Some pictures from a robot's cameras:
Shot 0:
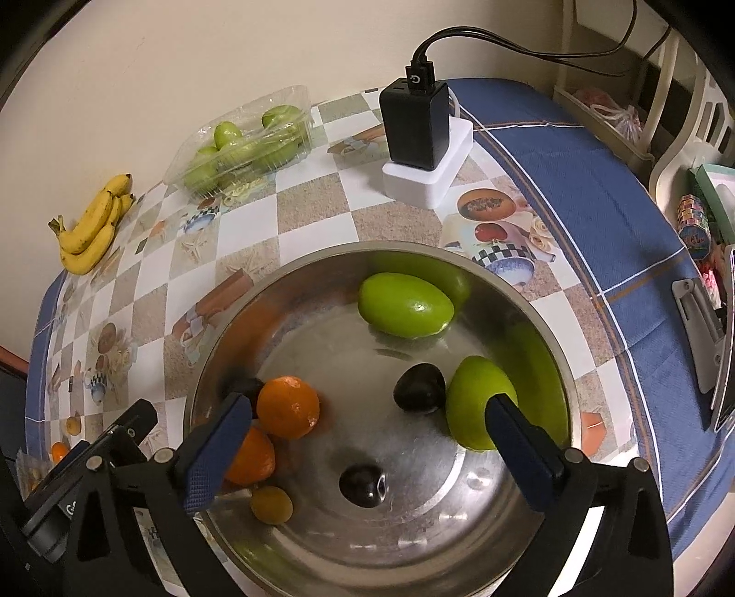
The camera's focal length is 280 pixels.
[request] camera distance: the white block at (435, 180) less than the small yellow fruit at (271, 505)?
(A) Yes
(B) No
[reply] (B)
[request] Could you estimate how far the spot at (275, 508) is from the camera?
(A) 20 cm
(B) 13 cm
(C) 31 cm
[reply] (B)
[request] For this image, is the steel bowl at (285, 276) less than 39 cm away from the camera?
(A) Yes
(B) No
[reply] (A)
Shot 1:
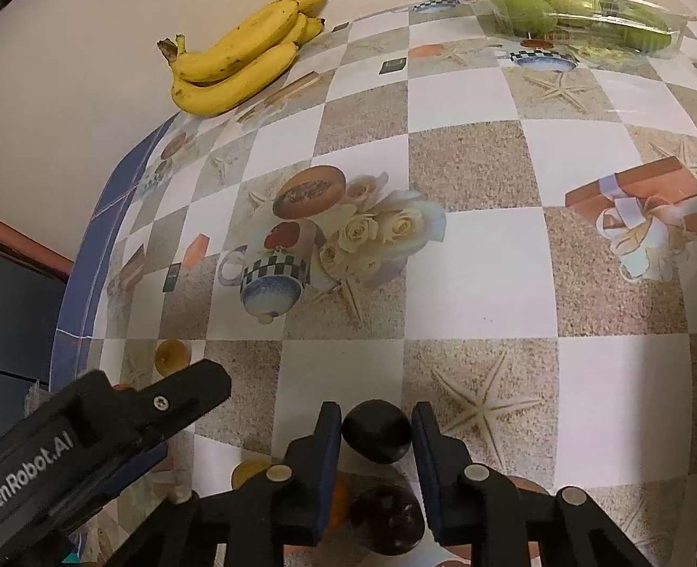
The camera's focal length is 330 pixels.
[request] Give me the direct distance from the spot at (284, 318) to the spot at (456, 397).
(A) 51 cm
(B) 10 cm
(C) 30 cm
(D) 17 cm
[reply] (B)
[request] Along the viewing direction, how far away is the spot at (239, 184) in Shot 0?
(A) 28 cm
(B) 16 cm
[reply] (A)
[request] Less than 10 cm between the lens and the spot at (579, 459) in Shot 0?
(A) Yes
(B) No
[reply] (A)
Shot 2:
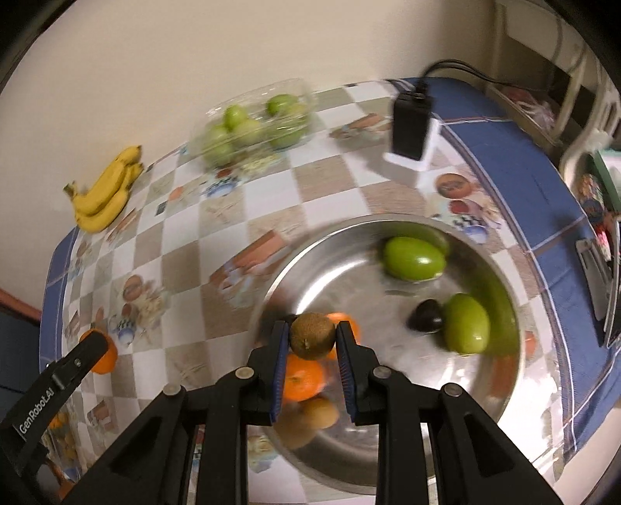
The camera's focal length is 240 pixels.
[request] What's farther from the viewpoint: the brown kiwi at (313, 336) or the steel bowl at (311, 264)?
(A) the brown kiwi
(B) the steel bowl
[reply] (B)
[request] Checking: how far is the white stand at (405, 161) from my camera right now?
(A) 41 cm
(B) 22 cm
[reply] (B)
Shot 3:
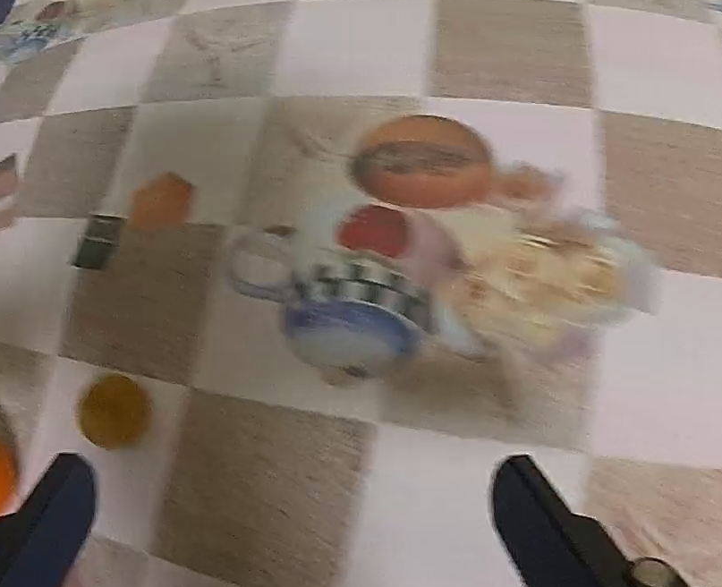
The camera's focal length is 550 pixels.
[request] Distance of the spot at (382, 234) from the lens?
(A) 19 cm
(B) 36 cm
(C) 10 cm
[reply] (A)
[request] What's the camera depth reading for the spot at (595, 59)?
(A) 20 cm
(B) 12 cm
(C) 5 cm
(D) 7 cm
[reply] (A)
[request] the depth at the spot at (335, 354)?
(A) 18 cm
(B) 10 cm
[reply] (A)
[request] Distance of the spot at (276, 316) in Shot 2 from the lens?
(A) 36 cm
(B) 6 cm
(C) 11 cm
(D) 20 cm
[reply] (D)
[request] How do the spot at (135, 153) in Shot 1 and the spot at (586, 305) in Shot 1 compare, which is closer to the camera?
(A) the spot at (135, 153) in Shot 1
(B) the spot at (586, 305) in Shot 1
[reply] (B)
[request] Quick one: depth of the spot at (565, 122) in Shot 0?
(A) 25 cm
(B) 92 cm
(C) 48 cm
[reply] (A)
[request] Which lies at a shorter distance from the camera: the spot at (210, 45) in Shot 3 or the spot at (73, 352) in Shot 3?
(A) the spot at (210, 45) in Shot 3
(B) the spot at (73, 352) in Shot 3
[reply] (B)
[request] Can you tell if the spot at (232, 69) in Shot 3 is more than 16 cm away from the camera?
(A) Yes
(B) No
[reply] (A)
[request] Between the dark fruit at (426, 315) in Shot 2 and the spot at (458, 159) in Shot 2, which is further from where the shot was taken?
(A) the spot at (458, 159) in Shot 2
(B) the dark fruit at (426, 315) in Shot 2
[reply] (A)
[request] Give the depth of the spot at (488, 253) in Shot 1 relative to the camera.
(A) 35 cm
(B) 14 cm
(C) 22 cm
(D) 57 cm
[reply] (B)
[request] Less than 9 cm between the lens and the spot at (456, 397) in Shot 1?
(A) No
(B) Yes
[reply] (A)
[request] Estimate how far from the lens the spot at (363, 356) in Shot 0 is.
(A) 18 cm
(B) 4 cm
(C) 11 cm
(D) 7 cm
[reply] (A)
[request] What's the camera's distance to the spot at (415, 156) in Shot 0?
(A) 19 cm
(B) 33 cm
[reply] (A)
